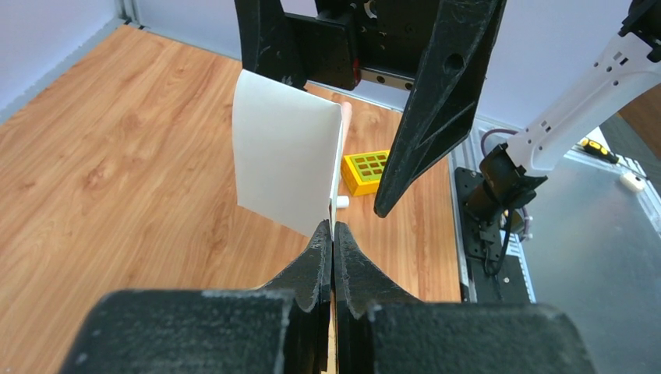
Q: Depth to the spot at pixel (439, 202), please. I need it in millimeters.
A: 613mm.
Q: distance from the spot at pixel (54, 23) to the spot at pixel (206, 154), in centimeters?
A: Around 34cm.
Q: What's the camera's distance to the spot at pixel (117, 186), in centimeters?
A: Its depth is about 46cm.
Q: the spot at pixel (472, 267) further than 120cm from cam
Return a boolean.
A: false
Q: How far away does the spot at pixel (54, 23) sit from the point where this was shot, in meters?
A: Roughly 0.55m.
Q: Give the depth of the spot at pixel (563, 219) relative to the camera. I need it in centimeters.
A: It's 68cm away.
